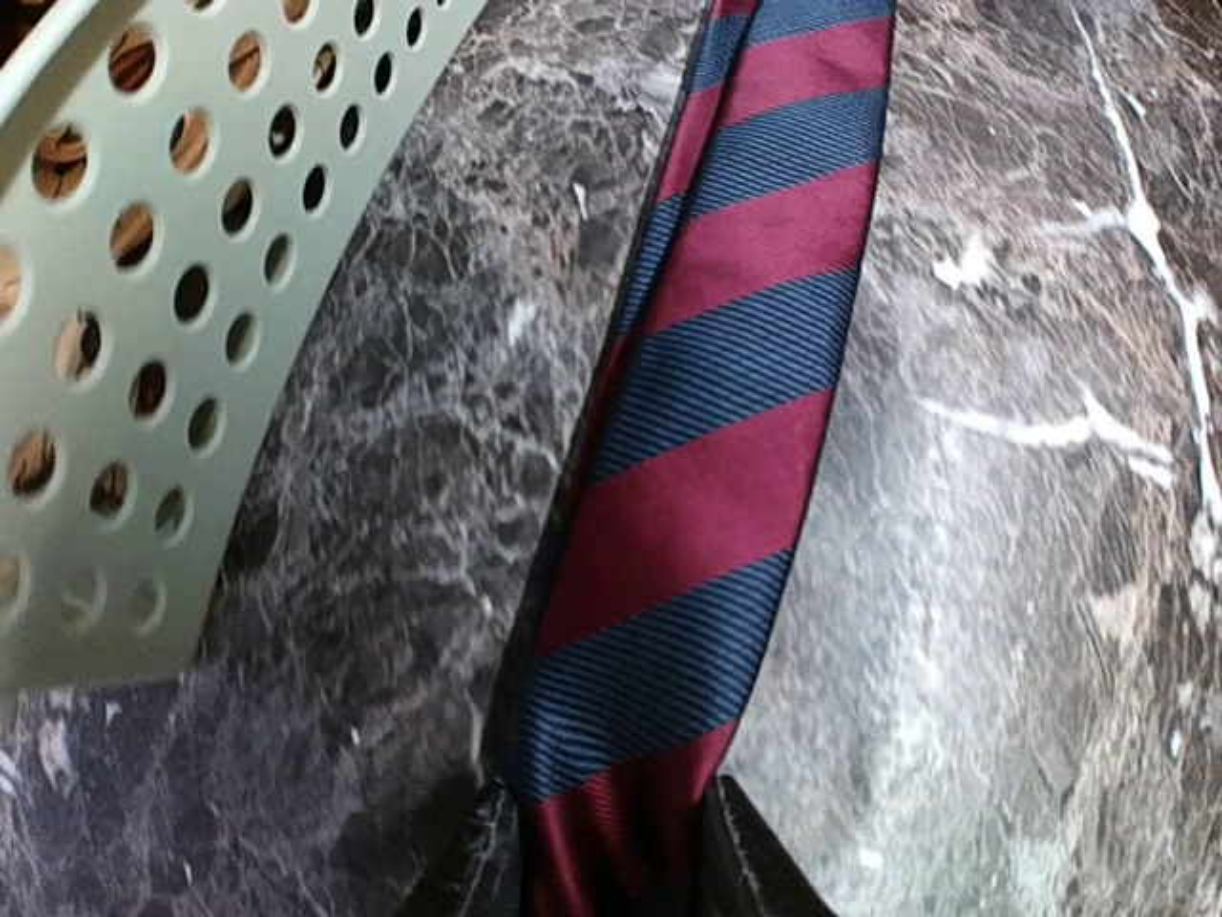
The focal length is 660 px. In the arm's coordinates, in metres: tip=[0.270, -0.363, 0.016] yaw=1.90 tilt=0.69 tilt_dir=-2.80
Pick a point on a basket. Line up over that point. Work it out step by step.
Basket: pixel (197, 148)
Going straight down, the gripper lands at: (610, 808)
Offset right in the picture ≈ -0.052 m
Offset up in the picture ≈ 0.085 m
Picture right, in the arm's axes = (cos(yaw), sin(yaw)) = (cos(1.90), sin(1.90)) = (-0.323, 0.946)
Picture up, in the arm's axes = (-sin(yaw), cos(yaw)) = (-0.946, -0.323)
Move = offset right · picture right + offset up · picture up = -0.052 · (-0.323, 0.946) + 0.085 · (-0.946, -0.323) = (-0.064, -0.077) m
Goal = tip + move = (0.270, -0.363) + (-0.064, -0.077) = (0.206, -0.440) m
Distance to move = √((-0.064)² + (-0.077)²) = 0.100 m
Lined up to begin with (within 0.02 m)? 0.100 ≥ 0.02, so no
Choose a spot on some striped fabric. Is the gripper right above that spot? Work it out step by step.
Striped fabric: pixel (732, 329)
Going straight down, the gripper lands at: (610, 808)
Offset right in the picture ≈ 0.022 m
Offset up in the picture ≈ 0.078 m
Picture right, in the arm's axes = (cos(yaw), sin(yaw)) = (cos(1.90), sin(1.90)) = (-0.323, 0.946)
Picture up, in the arm's axes = (-sin(yaw), cos(yaw)) = (-0.946, -0.323)
Move = offset right · picture right + offset up · picture up = 0.022 · (-0.323, 0.946) + 0.078 · (-0.946, -0.323) = (-0.081, -0.004) m
Goal = tip + move = (0.270, -0.363) + (-0.081, -0.004) = (0.189, -0.367) m
Distance to move = √((-0.081)² + (-0.004)²) = 0.081 m
Lined up (within 0.02 m)? 0.081 ≥ 0.02, so no
